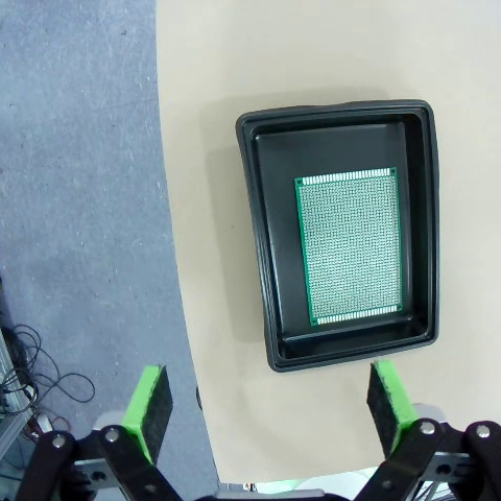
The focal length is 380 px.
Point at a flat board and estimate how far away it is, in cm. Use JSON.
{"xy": [348, 245], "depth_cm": 28.9}
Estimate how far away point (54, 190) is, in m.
1.110
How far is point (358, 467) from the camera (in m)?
0.358
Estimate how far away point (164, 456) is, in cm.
142.9
